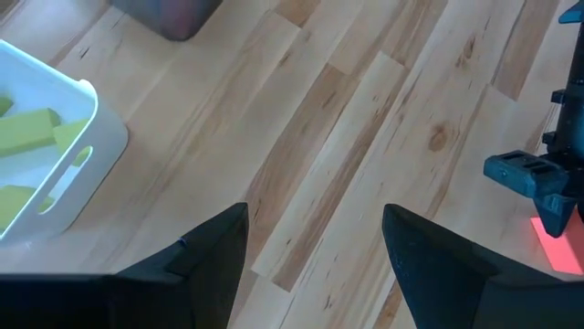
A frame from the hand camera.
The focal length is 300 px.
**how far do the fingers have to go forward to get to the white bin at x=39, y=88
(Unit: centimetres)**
Roughly 19 centimeters

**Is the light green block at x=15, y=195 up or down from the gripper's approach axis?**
Down

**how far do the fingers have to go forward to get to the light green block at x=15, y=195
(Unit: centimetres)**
Roughly 12 centimeters

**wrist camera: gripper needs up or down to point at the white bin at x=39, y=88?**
Up

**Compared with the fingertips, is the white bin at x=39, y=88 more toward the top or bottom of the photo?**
Top

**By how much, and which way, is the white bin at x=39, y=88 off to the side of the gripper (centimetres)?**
Left 25 centimeters

